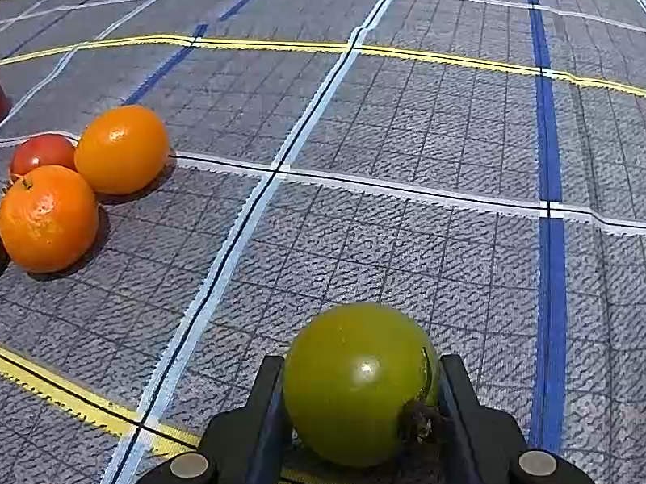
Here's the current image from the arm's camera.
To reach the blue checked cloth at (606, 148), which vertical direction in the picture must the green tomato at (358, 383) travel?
up
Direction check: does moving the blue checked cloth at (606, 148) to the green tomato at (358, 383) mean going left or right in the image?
left
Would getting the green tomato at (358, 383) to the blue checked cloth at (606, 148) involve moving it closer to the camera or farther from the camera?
farther
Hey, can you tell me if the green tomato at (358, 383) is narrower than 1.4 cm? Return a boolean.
false
